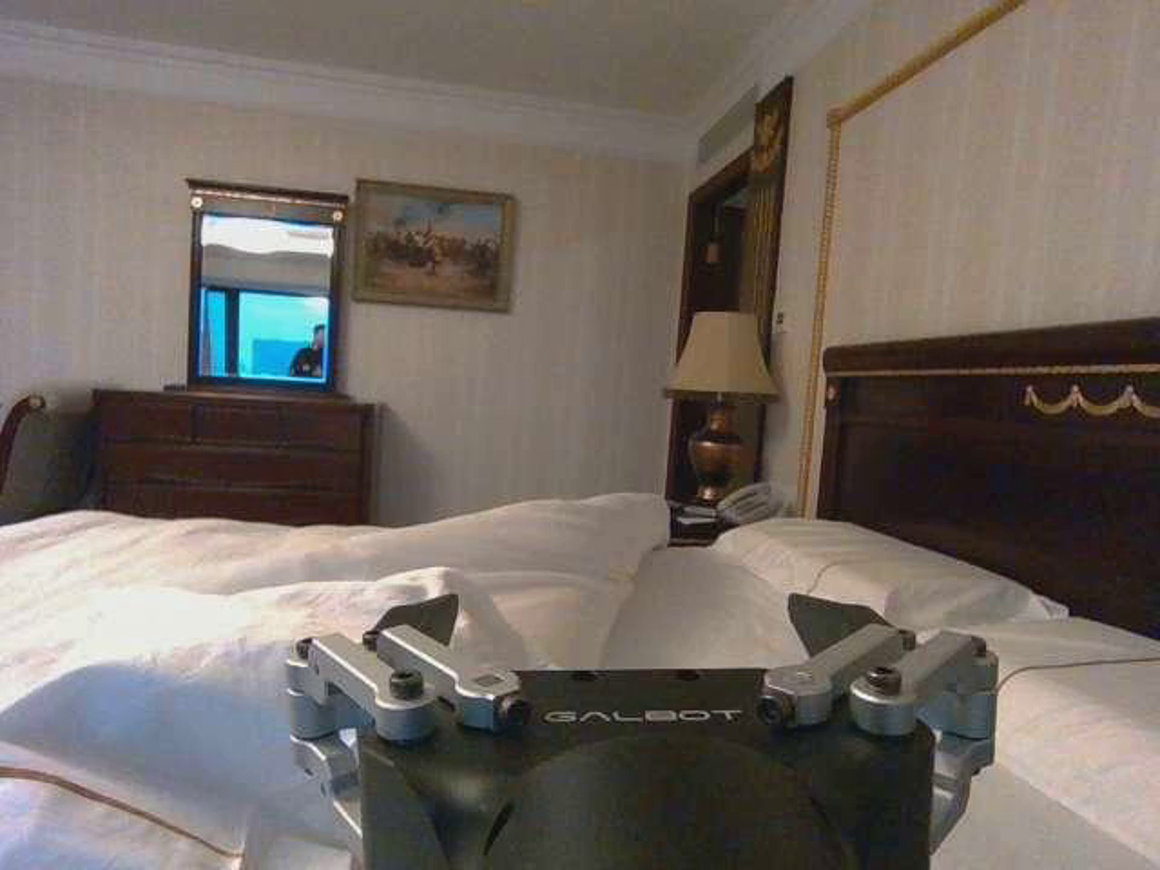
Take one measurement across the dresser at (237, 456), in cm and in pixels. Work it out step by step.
Physical size: about 111.6 cm
Edges: (97, 448), (372, 464)
Size in pixels = sqrt((372 - 97)^2 + (464 - 448)^2) = 275 px
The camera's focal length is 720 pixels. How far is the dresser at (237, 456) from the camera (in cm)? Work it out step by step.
Distance = focal length * physical size / size in pixels = 720 * 111.6 / 275 = 292.2 cm
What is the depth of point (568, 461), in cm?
384.1
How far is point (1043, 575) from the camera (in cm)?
141.4
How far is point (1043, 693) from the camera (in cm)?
88.7
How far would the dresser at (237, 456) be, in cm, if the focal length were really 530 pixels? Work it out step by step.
Distance = focal length * physical size / size in pixels = 530 * 111.6 / 275 = 215.1 cm
